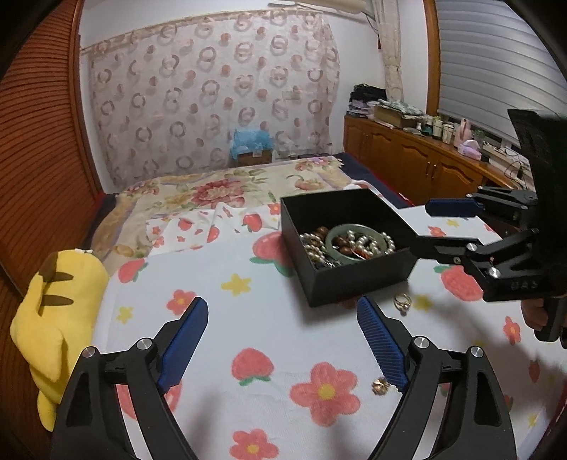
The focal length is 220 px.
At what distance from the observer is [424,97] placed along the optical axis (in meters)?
1.310

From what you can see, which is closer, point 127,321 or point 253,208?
point 127,321

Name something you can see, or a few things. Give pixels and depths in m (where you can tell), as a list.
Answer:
- gold ring (403, 304)
- yellow plush toy (53, 300)
- floral quilt (219, 191): 1.055 m
- black open box (358, 279): 0.196 m
- green jade bangle (333, 244)

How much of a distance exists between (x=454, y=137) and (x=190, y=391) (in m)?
1.879

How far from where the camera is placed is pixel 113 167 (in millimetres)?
1509

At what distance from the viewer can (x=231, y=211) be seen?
84.3 cm

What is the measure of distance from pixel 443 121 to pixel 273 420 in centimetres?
210.4

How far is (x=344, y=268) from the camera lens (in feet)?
0.589

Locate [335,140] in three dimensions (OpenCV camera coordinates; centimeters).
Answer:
(54.9, -106.1, 208.2)

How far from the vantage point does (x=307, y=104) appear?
1750mm

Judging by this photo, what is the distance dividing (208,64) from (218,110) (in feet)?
1.507

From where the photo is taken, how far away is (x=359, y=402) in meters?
0.133

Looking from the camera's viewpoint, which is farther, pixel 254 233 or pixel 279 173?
pixel 279 173

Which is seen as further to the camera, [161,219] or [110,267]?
[161,219]

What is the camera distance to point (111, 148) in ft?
4.587

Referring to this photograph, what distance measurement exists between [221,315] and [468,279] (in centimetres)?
32.1

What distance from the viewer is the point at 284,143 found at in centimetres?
195.3

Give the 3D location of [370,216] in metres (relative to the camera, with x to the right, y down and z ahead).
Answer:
(0.122, -0.034, 0.287)
